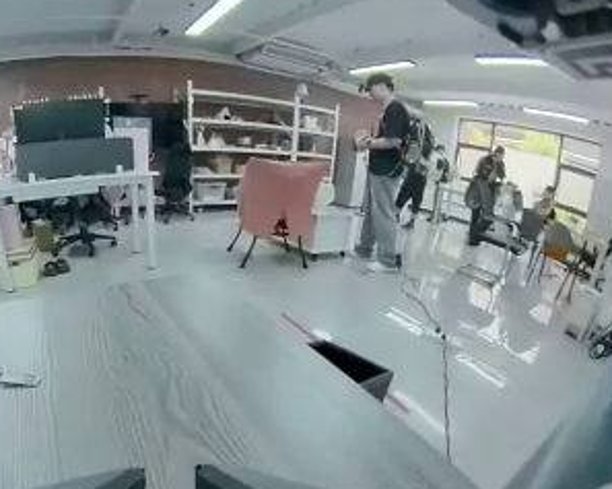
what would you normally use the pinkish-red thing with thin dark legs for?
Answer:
sitting on
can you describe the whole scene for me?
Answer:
it's a bright office or workshop with a shiny pale floor, seen from over a grey wood-grain table with dark gripper tips at the bottom edge. a person in a cap, dark t-shirt and grey pants stands near a pinkish-red chair, with white shelves full of stuff behind. there's a desk with a monitor on the left, and more people and chairs near the big windows on the right.
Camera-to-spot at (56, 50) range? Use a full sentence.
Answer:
Judging by eye, the spot at (56, 50) is 3.16m from the camera.
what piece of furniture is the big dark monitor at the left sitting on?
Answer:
a white desk
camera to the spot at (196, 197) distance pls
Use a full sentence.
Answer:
Seen from the camera, the spot at (196, 197) lies at a depth of 4.69m.
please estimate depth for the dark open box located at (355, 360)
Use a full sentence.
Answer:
The dark open box located at (355, 360) has a depth from the camera of 0.33m.
